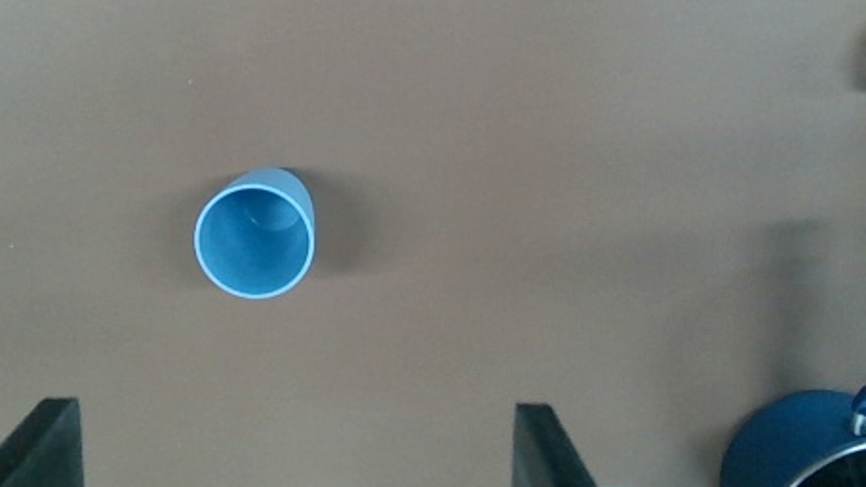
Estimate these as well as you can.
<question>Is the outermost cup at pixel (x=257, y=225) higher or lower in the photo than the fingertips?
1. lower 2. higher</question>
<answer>2.</answer>
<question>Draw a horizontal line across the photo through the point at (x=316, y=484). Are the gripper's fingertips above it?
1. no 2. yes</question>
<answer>2.</answer>
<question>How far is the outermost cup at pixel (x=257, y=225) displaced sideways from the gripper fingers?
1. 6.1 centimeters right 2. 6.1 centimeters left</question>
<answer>2.</answer>
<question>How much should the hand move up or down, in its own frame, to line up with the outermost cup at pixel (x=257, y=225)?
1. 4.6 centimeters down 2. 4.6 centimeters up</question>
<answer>1.</answer>
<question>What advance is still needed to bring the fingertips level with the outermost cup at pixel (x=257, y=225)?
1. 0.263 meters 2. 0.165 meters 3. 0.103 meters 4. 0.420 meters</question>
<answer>4.</answer>
